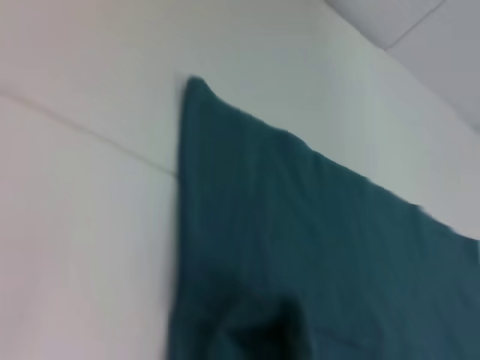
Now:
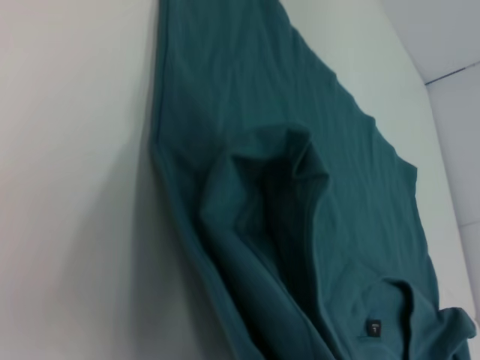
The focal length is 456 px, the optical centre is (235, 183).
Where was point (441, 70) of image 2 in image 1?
out of view
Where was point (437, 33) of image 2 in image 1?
[478, 91]
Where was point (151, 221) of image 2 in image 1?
out of view
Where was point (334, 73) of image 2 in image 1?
[366, 177]
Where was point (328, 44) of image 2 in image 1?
[356, 147]
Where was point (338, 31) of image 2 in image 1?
[365, 128]
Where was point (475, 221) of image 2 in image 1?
out of view
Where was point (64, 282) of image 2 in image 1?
out of view
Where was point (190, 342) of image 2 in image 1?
out of view
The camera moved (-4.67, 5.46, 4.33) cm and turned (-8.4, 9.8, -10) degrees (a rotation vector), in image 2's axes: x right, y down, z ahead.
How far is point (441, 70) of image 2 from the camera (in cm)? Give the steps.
Same point in image 1: out of view, so can't triangulate
Estimated depth ≈ 107.6 cm
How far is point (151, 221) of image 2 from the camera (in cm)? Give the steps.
Same point in image 1: out of view, so can't triangulate
Estimated depth ≈ 22.8 cm
